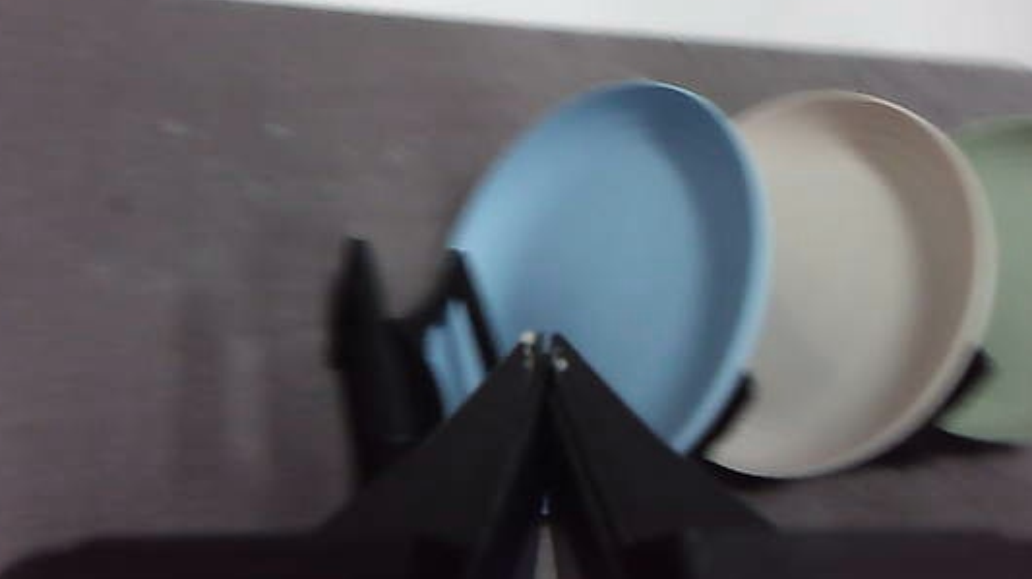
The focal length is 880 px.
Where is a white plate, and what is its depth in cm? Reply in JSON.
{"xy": [883, 272], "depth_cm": 43.4}
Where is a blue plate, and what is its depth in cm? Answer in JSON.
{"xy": [616, 233], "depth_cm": 42.8}
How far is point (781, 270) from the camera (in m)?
0.476
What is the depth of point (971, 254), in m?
0.392
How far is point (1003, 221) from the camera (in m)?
0.546
